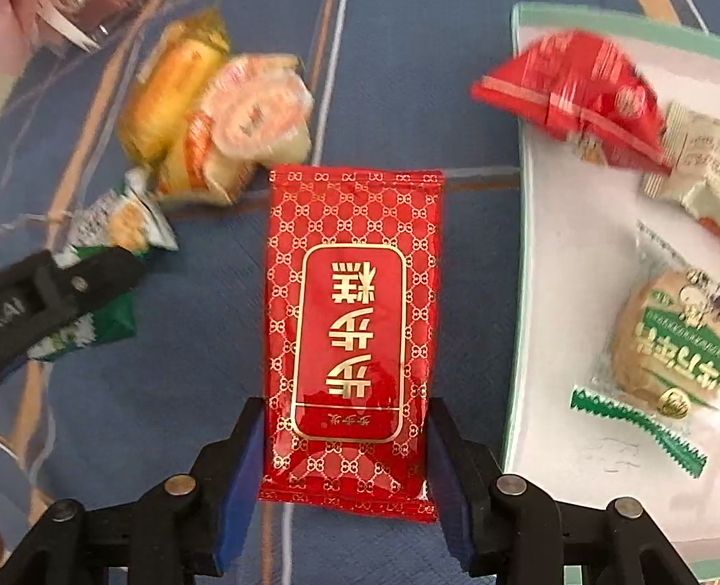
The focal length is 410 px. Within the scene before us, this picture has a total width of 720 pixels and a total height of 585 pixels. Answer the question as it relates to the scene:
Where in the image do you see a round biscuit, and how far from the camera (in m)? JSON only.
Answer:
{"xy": [675, 347], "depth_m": 0.100}

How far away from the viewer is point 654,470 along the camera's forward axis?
11.0cm

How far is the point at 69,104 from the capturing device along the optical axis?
1.015 ft

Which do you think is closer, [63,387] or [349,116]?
[349,116]

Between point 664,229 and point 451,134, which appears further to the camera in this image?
point 451,134

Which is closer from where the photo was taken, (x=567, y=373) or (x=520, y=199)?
(x=567, y=373)

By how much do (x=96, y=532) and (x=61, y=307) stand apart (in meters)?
0.093

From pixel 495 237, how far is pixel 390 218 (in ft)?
0.175

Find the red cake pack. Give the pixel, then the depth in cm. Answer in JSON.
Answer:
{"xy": [353, 324], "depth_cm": 11.5}

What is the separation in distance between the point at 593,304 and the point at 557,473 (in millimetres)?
63

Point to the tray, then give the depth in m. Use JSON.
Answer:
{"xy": [530, 245], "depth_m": 0.143}

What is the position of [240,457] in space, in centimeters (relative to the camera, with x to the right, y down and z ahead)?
(-2.7, 3.7, 8.4)

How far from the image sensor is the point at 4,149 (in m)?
0.369

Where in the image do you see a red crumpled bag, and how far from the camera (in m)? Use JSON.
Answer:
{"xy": [575, 89], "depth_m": 0.102}

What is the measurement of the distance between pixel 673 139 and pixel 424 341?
13.9cm

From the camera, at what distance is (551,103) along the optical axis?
0.106 m

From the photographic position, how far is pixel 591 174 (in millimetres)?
143

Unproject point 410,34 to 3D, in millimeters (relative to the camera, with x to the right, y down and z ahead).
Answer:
(29, -139, 188)

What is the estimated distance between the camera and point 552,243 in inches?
5.61

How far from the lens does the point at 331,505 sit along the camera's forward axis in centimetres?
10.5

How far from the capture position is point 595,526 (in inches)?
2.46
